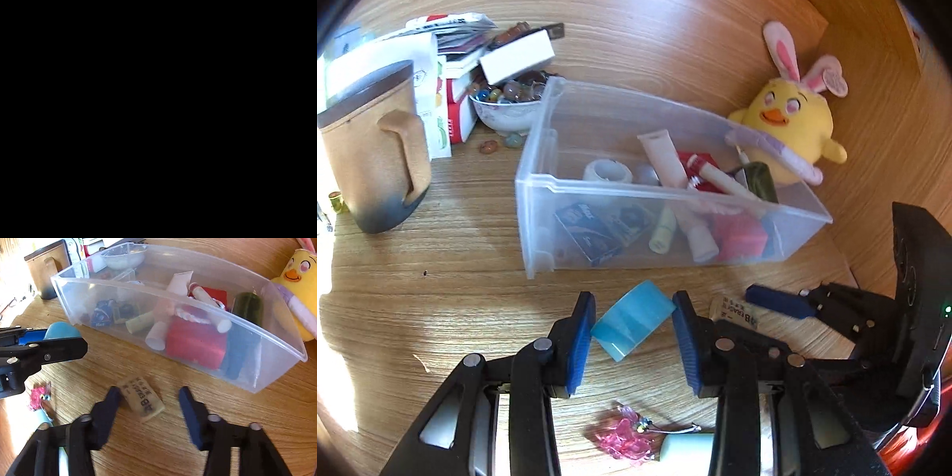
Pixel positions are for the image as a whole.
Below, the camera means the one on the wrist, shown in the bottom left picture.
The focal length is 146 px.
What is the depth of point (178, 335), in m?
0.117
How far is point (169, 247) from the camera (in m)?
0.184
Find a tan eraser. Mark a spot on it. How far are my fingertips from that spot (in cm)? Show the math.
Where the fingertips would meet: pixel (149, 394), depth ≈ 12.9 cm
Tan eraser: pixel (142, 398), depth ≈ 11.8 cm
Forward = object depth - fingertip depth = 11.8 - 12.9 = -1.1 cm
Right of the fingertips ≈ -0.6 cm
Down from the fingertips ≈ 0.0 cm
Total distance = √(forward² + right² + down²) = √((-1.1)² + (-0.6)² + 0.0²) = 1.3 cm
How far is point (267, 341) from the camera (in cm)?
7.3
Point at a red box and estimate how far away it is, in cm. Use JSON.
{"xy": [194, 344], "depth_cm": 11.4}
